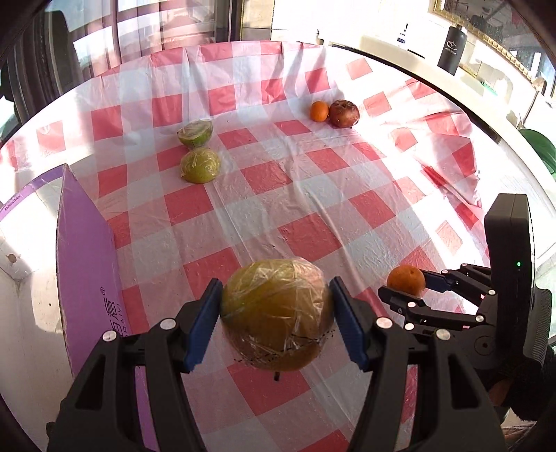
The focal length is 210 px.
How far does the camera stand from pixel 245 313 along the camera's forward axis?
0.296 feet

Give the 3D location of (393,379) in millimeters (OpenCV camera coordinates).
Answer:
(36, 46, 47)

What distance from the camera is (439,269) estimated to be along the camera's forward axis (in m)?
0.237

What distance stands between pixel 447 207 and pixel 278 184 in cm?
32.7

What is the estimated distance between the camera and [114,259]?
186 millimetres

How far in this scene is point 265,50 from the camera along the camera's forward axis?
305 millimetres

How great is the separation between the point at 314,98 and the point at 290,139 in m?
0.153

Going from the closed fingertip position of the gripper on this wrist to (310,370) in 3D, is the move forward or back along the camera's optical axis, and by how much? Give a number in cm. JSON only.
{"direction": "forward", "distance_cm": 3.4}

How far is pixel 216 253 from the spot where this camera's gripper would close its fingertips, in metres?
0.113

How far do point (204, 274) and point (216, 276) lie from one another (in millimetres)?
13

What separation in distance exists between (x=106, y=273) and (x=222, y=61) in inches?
14.61

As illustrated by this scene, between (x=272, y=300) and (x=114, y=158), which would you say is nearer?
(x=272, y=300)

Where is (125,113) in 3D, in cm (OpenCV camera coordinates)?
(-24.7, -18.8, 24.7)

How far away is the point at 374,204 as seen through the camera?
11.37 inches

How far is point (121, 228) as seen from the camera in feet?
0.737

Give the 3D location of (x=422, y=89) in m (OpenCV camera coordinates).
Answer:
(0.292, -0.280, 0.287)

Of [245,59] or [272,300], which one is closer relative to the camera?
[272,300]

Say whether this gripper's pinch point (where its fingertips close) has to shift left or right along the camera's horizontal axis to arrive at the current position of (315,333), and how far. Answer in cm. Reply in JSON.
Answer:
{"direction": "right", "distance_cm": 1.8}

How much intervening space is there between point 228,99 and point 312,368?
17.33 inches

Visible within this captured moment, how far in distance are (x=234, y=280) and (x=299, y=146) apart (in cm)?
30.3

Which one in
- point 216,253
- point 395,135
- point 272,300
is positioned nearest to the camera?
point 272,300

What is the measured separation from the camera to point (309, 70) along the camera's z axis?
37.3 centimetres

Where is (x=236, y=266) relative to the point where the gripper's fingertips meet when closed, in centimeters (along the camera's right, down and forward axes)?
(-4.2, 0.4, 8.6)

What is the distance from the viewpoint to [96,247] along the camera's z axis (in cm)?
14.8

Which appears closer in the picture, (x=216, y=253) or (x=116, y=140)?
(x=216, y=253)

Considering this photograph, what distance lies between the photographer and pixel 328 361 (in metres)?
0.170

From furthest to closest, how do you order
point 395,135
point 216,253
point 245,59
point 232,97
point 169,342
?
1. point 395,135
2. point 232,97
3. point 245,59
4. point 216,253
5. point 169,342
